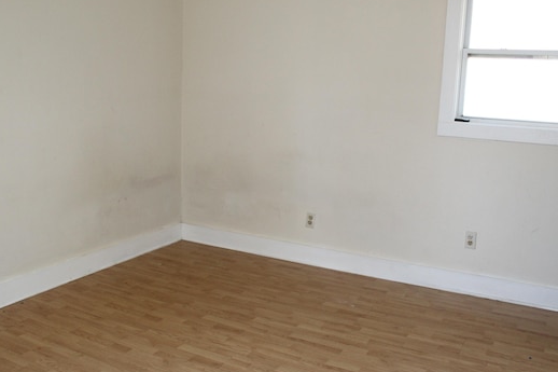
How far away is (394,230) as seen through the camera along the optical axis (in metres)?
4.24

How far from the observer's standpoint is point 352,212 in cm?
437

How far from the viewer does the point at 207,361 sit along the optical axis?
2939 mm

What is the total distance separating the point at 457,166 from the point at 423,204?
349 millimetres

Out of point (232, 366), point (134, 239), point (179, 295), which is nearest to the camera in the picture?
point (232, 366)

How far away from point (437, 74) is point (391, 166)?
27.6 inches

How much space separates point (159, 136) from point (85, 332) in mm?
1955

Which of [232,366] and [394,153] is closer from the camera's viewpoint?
[232,366]

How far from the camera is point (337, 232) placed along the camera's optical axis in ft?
14.6

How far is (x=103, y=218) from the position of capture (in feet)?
13.8

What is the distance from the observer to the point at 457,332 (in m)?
3.45

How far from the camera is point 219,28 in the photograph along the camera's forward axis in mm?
4685

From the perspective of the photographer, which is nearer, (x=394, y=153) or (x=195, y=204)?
(x=394, y=153)

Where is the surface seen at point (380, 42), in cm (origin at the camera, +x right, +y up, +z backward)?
(71, 100, -411)

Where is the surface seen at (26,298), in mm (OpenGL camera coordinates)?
(-1603, -710, -3590)

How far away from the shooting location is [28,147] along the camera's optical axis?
11.7ft

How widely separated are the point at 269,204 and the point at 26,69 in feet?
6.82

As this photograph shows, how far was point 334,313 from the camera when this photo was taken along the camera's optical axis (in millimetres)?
3647

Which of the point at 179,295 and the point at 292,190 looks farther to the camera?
the point at 292,190

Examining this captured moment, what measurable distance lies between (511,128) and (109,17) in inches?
111

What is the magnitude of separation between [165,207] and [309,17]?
6.33 feet

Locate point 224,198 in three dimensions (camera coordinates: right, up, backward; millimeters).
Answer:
(-459, -109, -4860)

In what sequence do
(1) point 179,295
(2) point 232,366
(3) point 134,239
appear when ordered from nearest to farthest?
(2) point 232,366 < (1) point 179,295 < (3) point 134,239
